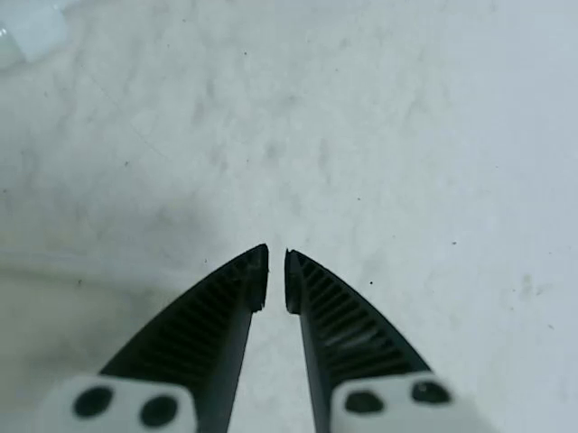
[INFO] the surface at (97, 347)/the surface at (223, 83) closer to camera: the surface at (97, 347)
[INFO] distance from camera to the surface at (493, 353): 259 millimeters
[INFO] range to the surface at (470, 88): 291 millimeters
